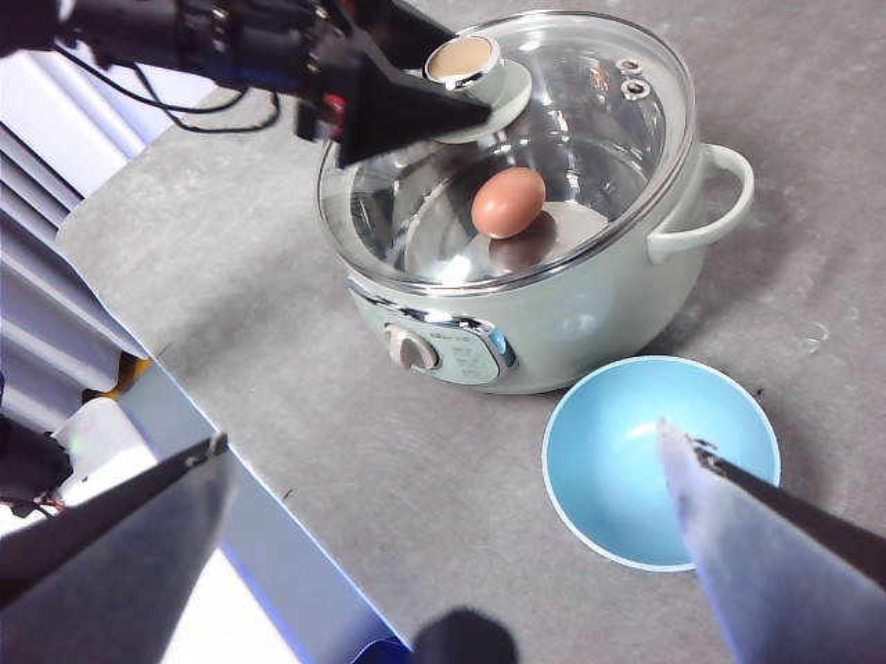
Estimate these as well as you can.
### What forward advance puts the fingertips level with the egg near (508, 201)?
It's 31.8 cm.

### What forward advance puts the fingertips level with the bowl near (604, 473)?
It's 20.7 cm.

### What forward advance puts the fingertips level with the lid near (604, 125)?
It's 33.9 cm.

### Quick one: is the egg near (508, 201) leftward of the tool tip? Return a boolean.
False

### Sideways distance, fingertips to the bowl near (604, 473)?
Roughly 9.2 cm to the right.

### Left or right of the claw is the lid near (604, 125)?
It's right for the lid near (604, 125).

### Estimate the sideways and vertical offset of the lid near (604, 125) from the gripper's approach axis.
Move 10.4 cm to the right and 4.8 cm up.

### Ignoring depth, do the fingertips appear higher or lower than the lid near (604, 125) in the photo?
In the photo, the fingertips appear lower than the lid near (604, 125).

